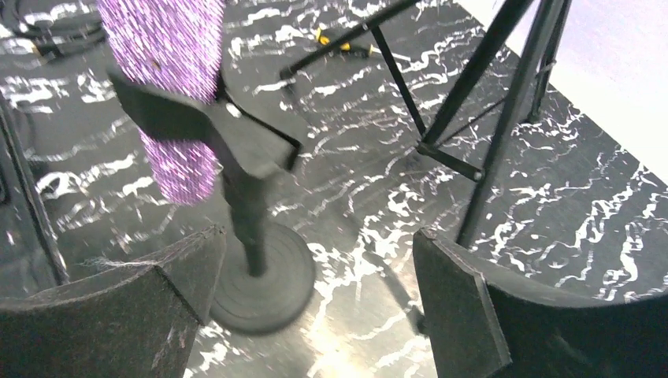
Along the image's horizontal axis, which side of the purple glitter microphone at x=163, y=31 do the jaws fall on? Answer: Right.
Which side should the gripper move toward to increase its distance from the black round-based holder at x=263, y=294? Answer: Right.
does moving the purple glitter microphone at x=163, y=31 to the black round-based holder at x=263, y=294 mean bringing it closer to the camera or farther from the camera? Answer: Farther.
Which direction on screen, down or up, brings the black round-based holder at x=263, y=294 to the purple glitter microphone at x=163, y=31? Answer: Up.
